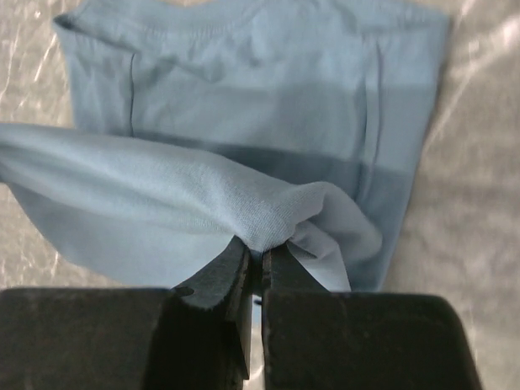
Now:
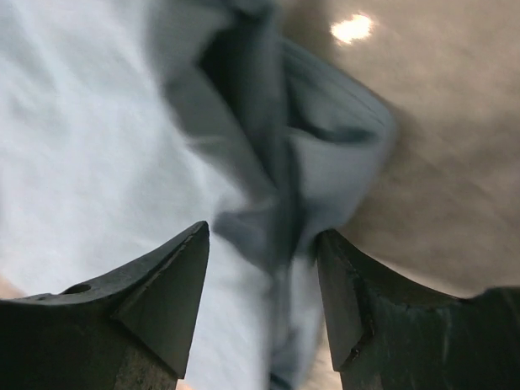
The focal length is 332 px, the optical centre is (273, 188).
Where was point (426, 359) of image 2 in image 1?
on the gripper
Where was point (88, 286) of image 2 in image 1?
on the gripper
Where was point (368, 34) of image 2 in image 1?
out of view
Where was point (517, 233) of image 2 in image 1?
out of view
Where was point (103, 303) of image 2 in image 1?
on the gripper
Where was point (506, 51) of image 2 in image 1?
out of view
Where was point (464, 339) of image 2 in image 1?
on the gripper
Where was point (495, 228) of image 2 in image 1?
out of view
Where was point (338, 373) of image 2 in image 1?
on the gripper
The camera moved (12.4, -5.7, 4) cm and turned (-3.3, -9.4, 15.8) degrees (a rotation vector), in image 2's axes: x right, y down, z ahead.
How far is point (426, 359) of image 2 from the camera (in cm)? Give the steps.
Match in image 1: it moves with the camera, so can't triangulate
Depth ≈ 4.9 cm
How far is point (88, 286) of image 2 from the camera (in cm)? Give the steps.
Match in image 1: it moves with the camera, so can't triangulate
Depth ≈ 7.7 cm
